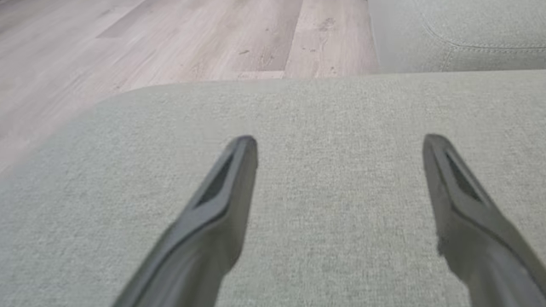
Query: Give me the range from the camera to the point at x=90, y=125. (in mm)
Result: 360 mm
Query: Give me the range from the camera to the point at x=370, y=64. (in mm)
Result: 1191 mm
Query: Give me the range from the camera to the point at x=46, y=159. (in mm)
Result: 328 mm
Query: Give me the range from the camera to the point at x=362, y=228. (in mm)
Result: 214 mm
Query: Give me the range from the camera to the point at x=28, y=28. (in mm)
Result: 1748 mm
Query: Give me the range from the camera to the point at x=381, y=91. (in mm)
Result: 336 mm
